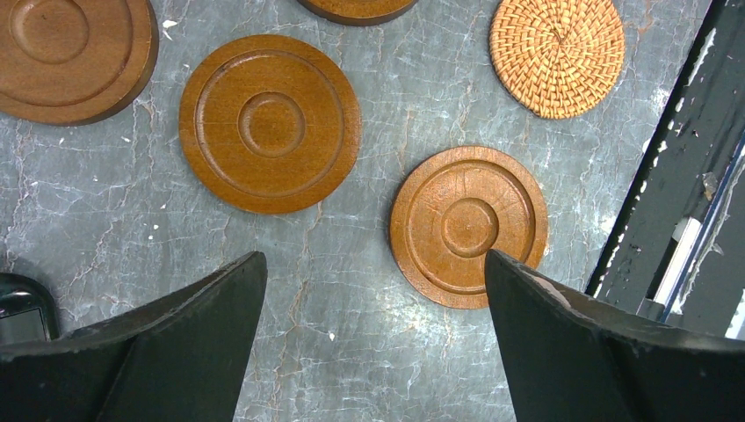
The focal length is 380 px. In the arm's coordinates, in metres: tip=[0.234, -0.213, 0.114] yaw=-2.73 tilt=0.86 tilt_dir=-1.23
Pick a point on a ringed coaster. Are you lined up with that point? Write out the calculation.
Ringed coaster: at (469, 227)
Going straight down, the gripper lands at: (360, 236)
Gap right in the picture ≈ 0.074 m
Gap up in the picture ≈ 0.006 m
Picture right, in the arm's axes = (cos(yaw), sin(yaw)) = (cos(-2.73), sin(-2.73)) = (-0.916, -0.400)
Picture up, in the arm's axes = (-sin(yaw), cos(yaw)) = (0.400, -0.916)
Move = gap right × picture right + gap up × picture up = 0.074 × (-0.916, -0.400) + 0.006 × (0.400, -0.916) = (-0.065, -0.035) m
Goal = tip + move = (0.234, -0.213) + (-0.065, -0.035) = (0.169, -0.248) m
Length of the move = √((-0.065)² + (-0.035)²) = 0.074 m
Lined up (within 0.02 m)? 0.074 ≥ 0.02, so no
